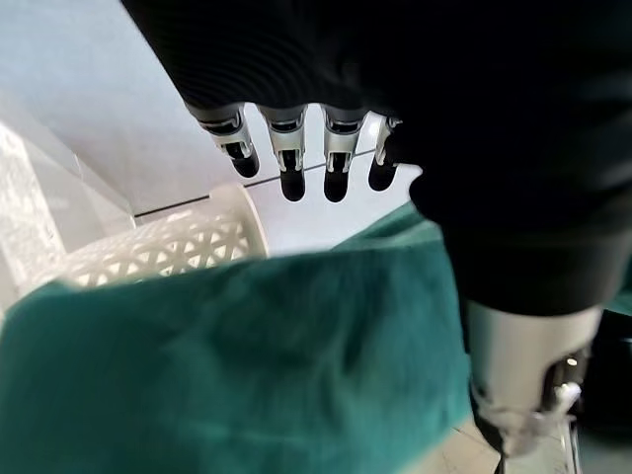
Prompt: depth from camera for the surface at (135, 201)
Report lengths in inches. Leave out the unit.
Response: 24.2

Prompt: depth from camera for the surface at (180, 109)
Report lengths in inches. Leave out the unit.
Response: 25.9

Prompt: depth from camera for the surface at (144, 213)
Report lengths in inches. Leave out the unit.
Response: 24.3

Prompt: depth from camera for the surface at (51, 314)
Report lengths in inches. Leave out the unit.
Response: 6.4

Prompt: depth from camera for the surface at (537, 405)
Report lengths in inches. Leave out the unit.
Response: 3.0

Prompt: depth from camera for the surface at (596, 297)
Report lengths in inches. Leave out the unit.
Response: 2.3

